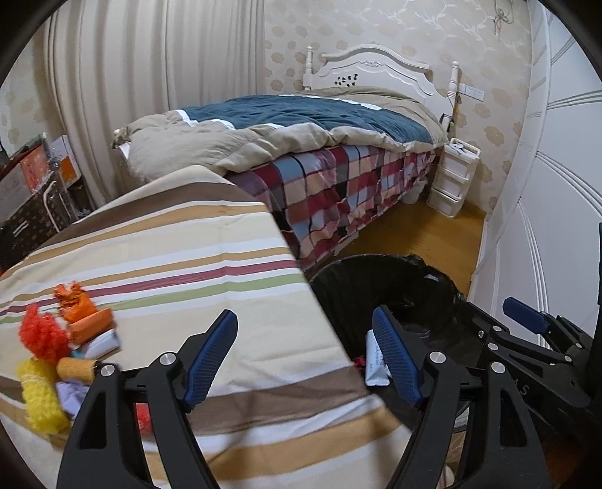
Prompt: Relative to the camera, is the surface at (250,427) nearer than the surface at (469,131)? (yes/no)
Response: Yes.

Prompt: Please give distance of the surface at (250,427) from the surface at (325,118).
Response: 71 centimetres.

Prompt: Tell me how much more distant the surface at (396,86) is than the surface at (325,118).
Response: 89 centimetres.

